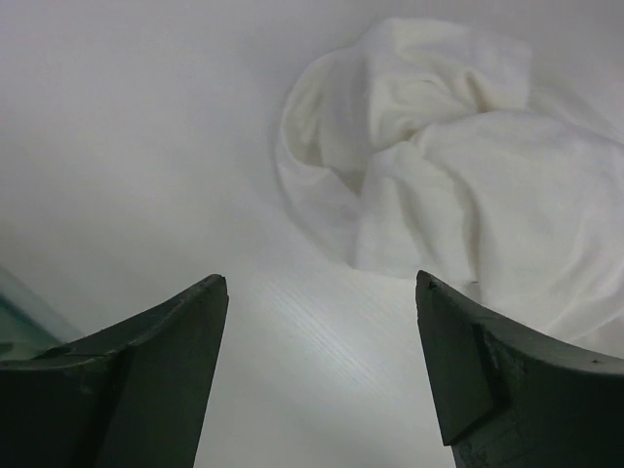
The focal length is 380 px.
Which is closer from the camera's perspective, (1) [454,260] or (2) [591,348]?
(1) [454,260]

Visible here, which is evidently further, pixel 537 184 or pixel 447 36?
pixel 447 36

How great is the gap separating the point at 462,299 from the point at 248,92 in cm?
25.7

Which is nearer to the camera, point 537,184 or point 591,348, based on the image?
point 537,184

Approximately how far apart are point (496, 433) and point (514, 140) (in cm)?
17.8

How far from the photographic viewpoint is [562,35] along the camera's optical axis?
281 millimetres

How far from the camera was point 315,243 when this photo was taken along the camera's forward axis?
32.5 centimetres

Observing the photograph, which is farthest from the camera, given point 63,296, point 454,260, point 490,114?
point 63,296

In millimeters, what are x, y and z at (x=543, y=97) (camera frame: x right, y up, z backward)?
(174, 105, -290)

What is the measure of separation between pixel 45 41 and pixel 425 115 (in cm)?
31.9

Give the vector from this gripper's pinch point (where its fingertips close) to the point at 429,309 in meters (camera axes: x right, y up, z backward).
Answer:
(0.037, -0.006, 0.022)

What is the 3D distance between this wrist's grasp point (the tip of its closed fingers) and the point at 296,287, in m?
0.187

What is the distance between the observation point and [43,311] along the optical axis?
0.359 m

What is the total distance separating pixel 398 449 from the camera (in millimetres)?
354

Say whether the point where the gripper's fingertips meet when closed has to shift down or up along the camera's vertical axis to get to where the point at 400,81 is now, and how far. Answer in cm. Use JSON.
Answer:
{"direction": "up", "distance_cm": 10.5}

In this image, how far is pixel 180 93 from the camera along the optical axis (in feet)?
1.024

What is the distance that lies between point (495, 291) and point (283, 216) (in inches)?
6.77

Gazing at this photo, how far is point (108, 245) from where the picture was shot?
1.119 ft

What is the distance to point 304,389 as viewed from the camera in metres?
0.351

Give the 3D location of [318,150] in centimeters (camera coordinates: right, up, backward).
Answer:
(0.1, 6.8, -31.1)

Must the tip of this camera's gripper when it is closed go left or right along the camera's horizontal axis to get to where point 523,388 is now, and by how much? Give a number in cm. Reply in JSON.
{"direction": "right", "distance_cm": 3.6}

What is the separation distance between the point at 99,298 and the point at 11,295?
0.090m

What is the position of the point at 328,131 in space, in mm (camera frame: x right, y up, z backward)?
(9, 83, -307)

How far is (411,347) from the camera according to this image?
335 mm

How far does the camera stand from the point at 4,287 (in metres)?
0.358

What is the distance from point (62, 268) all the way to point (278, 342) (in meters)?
0.211

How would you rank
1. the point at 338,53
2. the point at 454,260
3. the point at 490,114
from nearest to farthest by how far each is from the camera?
the point at 490,114, the point at 454,260, the point at 338,53
